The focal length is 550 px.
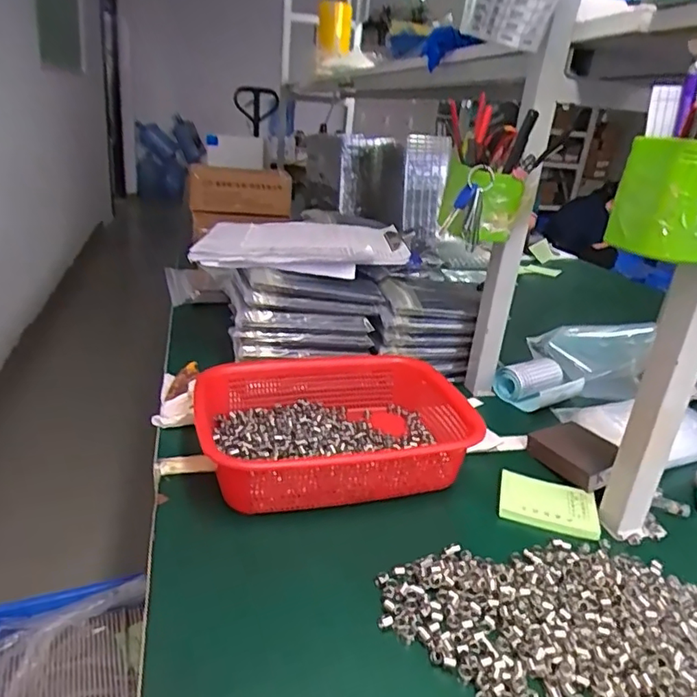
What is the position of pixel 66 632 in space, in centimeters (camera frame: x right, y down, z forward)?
(-52.3, 52.7, 101.5)

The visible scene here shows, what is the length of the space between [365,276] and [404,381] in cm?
17.5

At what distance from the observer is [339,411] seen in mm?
698

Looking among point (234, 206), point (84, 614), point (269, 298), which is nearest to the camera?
point (269, 298)

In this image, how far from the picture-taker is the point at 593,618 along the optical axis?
0.43m

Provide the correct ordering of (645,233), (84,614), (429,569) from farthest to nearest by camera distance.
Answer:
(84,614) > (429,569) > (645,233)

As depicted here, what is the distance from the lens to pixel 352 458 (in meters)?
0.51

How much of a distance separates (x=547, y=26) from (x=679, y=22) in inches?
5.06

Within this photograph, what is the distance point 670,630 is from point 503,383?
43.6cm

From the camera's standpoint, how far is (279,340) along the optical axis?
0.75m

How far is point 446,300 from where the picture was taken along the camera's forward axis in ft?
2.65

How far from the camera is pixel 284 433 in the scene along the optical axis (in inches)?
23.18

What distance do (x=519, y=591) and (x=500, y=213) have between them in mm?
429

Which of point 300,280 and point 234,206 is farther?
point 234,206

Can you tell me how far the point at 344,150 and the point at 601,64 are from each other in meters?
1.52

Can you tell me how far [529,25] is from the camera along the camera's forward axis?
2.037 ft

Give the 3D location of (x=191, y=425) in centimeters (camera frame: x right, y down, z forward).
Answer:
(-19.1, 9.3, 66.4)

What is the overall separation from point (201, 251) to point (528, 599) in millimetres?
582

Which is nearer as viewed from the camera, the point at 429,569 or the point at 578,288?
the point at 429,569

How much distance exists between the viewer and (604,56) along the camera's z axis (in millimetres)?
669

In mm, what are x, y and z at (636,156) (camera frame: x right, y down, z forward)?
(220, -147, 419)

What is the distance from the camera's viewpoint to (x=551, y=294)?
1.77 meters

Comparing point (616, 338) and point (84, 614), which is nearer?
point (616, 338)
